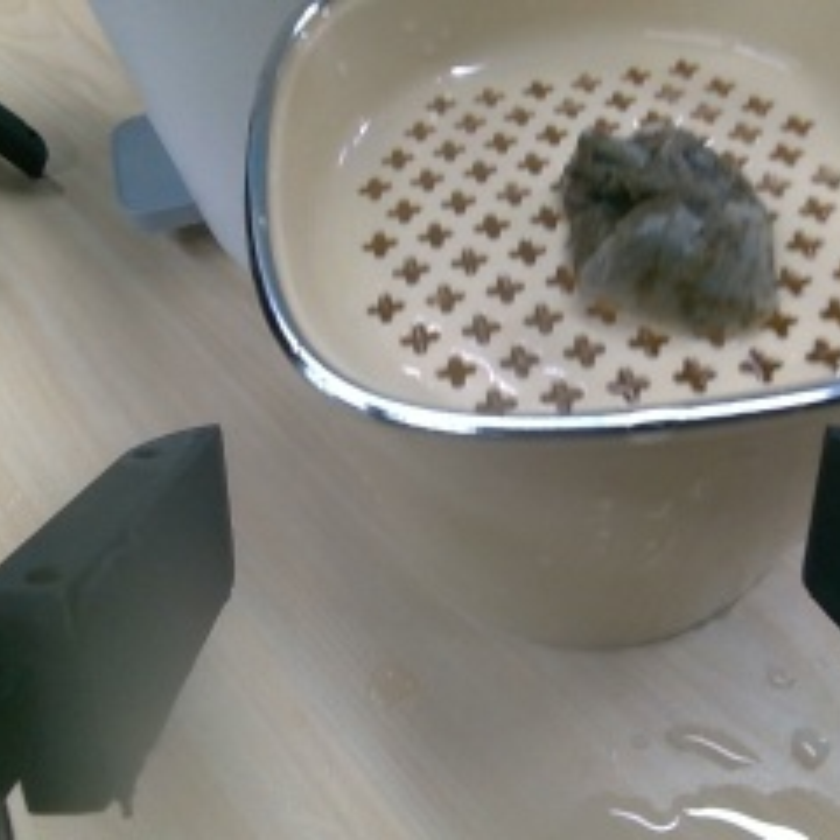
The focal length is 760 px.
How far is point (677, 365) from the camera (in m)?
0.14
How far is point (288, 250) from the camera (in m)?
0.14
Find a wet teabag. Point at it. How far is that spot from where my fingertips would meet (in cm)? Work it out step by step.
Where the fingertips would meet: at (510, 463), depth ≈ 11.2 cm
Wet teabag: at (666, 211), depth ≈ 14.6 cm
Ahead = object depth − fingertip depth = 14.6 − 11.2 = 3.4 cm
Right of the fingertips ≈ 3.3 cm
Down from the fingertips ≈ -4.6 cm
Total distance = √(ahead² + right² + down²) = √(3.4² + 3.3² + (-4.6)²) = 6.6 cm
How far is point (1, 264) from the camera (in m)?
0.33
